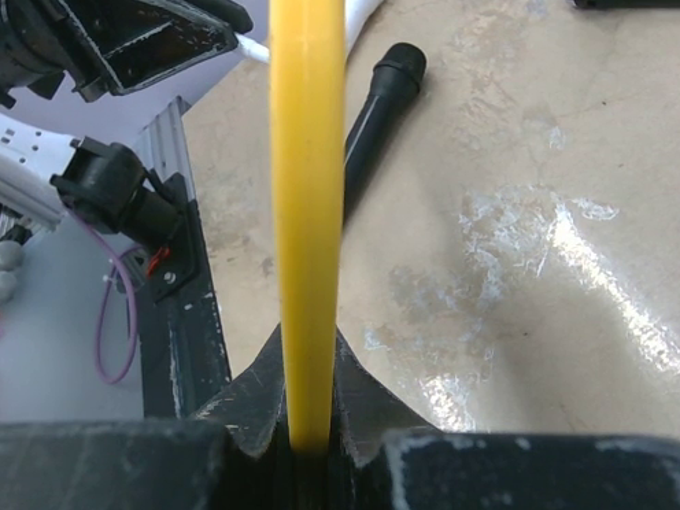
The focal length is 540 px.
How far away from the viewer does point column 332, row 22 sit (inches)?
around 2.2 inches
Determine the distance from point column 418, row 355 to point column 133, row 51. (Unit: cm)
around 27.3 centimeters
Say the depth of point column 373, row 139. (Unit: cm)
around 50.5 centimeters
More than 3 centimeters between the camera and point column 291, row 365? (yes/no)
yes
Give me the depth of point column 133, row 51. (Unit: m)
around 0.294 meters
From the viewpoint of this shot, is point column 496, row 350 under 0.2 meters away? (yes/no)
no
